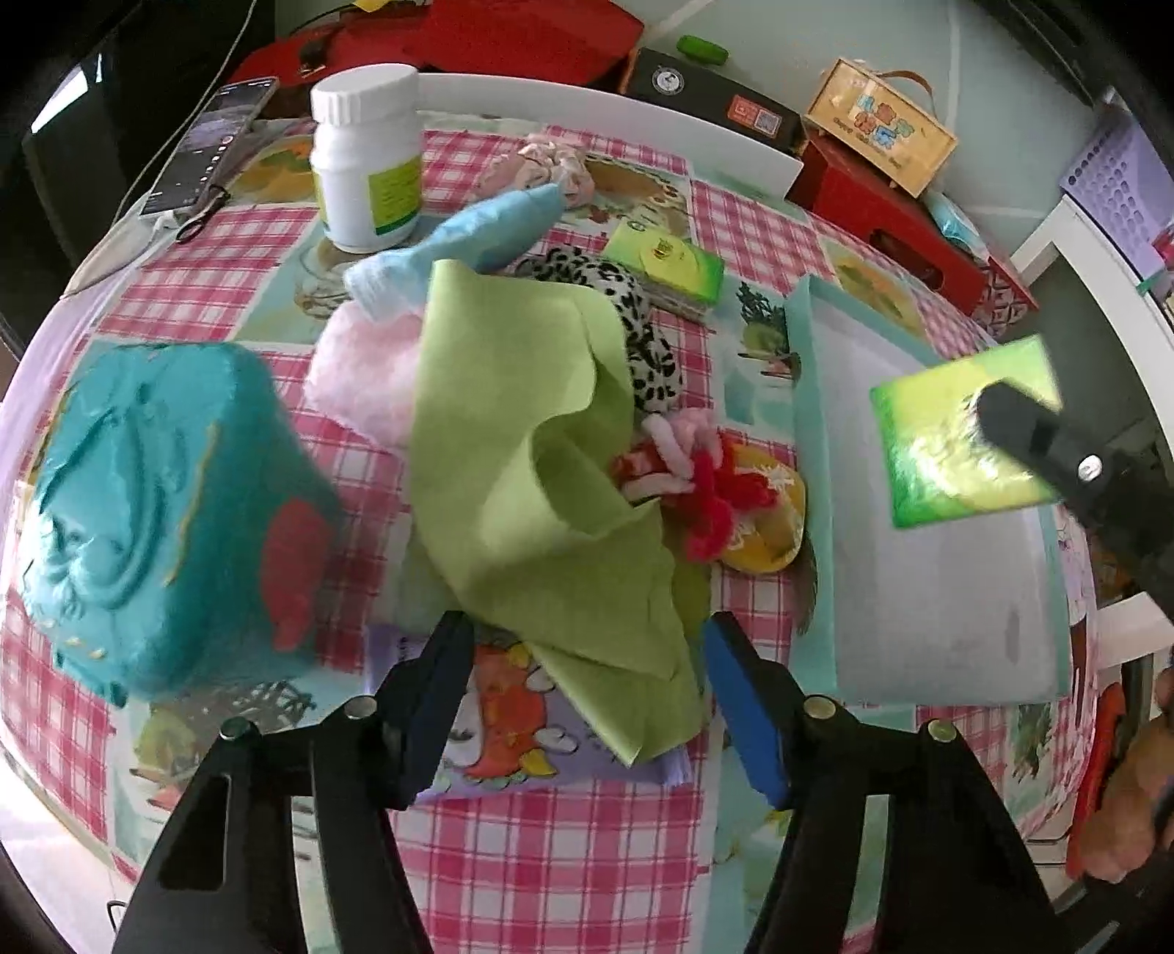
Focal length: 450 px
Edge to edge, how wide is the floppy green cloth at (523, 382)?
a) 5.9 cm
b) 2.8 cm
a
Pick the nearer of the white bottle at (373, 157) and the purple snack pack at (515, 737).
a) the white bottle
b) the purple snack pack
b
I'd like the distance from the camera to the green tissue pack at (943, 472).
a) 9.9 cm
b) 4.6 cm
a
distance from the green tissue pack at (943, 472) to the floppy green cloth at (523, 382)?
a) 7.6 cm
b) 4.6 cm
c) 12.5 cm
c
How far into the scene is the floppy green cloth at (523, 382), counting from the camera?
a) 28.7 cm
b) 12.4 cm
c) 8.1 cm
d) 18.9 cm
b
